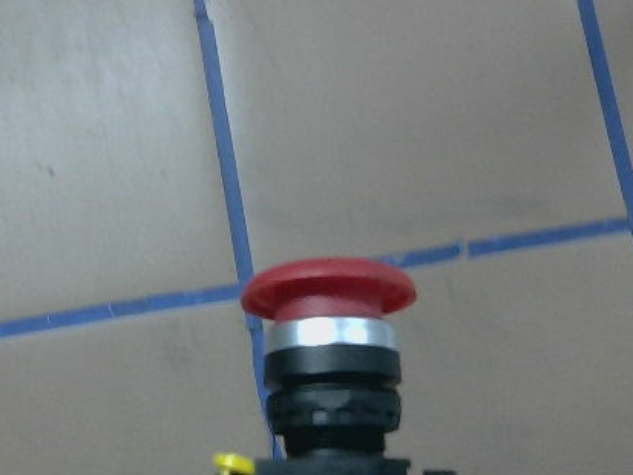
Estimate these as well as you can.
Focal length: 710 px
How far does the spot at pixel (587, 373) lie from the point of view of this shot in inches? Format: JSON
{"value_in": 16.8}
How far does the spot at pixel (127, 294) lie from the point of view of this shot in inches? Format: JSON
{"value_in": 16.7}
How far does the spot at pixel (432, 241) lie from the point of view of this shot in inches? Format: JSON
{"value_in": 17.1}
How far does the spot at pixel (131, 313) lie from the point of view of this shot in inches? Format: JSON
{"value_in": 16.7}
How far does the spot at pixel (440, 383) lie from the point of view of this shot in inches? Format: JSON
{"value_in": 16.6}
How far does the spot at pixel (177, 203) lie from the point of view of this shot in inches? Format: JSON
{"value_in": 17.1}
